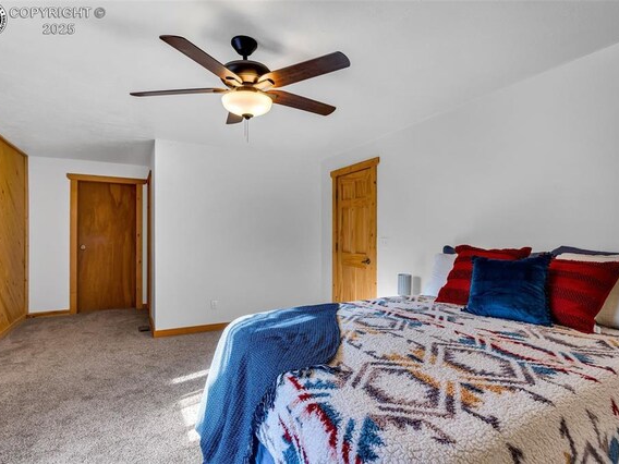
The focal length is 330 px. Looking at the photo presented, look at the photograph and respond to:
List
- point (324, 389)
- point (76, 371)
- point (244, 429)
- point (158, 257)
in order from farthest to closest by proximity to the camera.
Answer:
point (158, 257) → point (76, 371) → point (244, 429) → point (324, 389)

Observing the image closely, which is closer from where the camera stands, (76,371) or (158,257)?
(76,371)

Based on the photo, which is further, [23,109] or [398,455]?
[23,109]

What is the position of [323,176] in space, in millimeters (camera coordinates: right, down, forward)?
(210, -827, 4895)

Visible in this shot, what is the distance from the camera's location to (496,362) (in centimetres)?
119

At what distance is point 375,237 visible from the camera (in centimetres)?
384

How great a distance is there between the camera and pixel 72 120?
3221mm

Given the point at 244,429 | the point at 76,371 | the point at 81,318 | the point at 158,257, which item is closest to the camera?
the point at 244,429

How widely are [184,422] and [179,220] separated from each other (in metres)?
2.44

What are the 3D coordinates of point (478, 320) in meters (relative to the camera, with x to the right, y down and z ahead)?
(0.93, 0.49, 1.77)

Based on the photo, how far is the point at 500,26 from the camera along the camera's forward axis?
176cm

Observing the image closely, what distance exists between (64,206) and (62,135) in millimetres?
1600

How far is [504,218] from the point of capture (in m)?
2.50

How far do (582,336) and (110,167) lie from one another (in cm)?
590

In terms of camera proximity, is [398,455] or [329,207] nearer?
[398,455]

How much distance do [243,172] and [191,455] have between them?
3.31m

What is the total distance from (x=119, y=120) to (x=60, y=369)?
2.32 meters

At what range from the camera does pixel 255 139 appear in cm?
391

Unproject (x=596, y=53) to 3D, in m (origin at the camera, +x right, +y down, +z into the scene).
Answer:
(1.80, -1.12, 2.00)

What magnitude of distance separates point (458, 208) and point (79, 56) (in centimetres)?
299

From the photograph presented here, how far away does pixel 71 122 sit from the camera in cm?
328

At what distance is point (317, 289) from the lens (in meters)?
4.93

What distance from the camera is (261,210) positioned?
14.8 ft
